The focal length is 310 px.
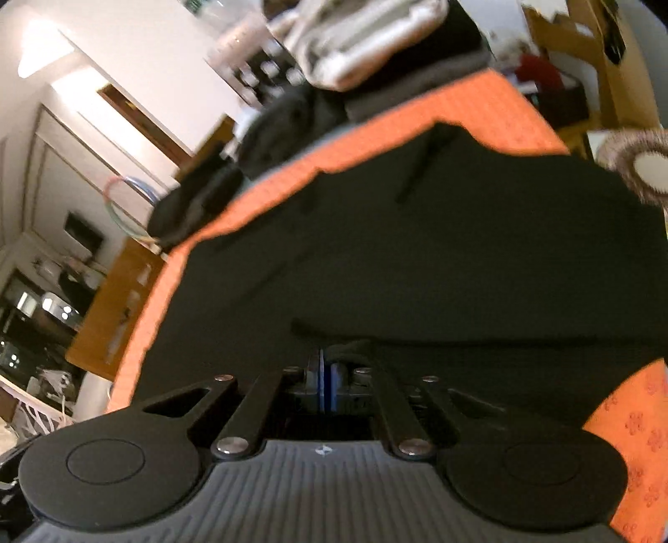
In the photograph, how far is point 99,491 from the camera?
3.4cm

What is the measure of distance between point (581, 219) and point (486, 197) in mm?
79

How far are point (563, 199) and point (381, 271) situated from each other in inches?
5.90

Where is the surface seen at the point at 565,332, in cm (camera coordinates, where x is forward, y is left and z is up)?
(12.3, -12.4, -2.7)

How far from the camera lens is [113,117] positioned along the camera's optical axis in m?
2.190

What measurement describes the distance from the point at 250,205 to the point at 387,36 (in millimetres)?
368

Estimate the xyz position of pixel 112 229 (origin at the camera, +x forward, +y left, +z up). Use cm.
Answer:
(313.7, 261.6, 62.1)

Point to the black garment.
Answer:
[418, 259]

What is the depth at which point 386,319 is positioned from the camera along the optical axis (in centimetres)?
20.6

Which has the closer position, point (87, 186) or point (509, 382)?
point (509, 382)

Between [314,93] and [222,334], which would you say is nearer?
[222,334]

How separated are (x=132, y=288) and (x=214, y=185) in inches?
16.53

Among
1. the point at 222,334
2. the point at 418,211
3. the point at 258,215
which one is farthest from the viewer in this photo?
the point at 258,215

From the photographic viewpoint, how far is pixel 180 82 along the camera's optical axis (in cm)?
103.3

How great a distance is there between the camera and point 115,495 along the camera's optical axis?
35 mm

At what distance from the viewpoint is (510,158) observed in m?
0.212

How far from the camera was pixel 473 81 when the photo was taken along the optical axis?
13.00 inches

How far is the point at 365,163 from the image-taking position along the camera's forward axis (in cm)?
33.6
